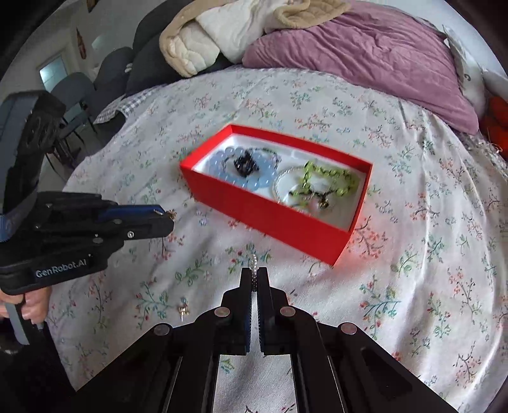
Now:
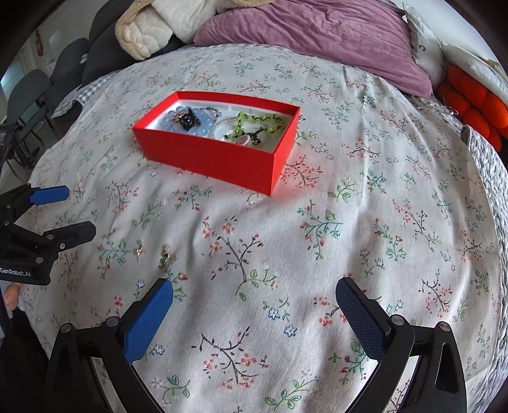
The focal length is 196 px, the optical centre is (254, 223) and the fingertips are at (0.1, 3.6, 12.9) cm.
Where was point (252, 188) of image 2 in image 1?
[315, 256]
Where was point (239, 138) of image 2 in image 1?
[307, 200]
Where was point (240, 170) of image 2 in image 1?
[306, 239]
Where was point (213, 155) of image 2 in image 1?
[278, 218]
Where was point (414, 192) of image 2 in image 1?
[467, 257]
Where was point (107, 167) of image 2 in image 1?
[149, 200]
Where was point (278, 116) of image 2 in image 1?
[348, 172]
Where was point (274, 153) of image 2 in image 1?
[349, 231]
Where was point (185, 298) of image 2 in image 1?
[232, 370]
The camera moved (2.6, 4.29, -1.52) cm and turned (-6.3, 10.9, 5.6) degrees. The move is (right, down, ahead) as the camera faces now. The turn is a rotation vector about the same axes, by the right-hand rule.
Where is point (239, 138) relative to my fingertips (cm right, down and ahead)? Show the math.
Match in image 1: (307, 200)
Lens distortion: too large to triangulate
Depth by eye ≈ 18.9 cm
Right of the camera ≈ -1.5 cm
Down from the camera ≈ -8.9 cm
From the fingertips = (right, down, depth) − fingertips = (-1.5, -8.9, 18.9) − (0.1, 3.6, 12.9) = (-1.6, -12.5, 6.0) cm
Between the fingers? no
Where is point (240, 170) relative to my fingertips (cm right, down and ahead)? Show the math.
Match in image 1: (306, 239)
Lens distortion: small
Without the rotation = (306, 239) rotated by (6.3, -10.9, -5.6) degrees = (268, 214)
Shift in y = 214 − 170 = 44 px
Pixels from centre = 214 − 223 = -9 px
Depth = (focal length × move down − pixels from centre × move ahead) / shift = (196 × 4.29 − (-9) × (-1.52)) / 44 = (840.84 − 13.68) / 44 = 827.16 / 44 = 18.8 cm
Right of the camera ≈ -1.4 cm
Down from the camera ≈ -5.3 cm
From the fingertips = (right, down, depth) − fingertips = (-1.4, -5.3, 18.8) − (0.1, 3.6, 12.9) = (-1.5, -8.9, 5.9) cm
Between the fingers? no
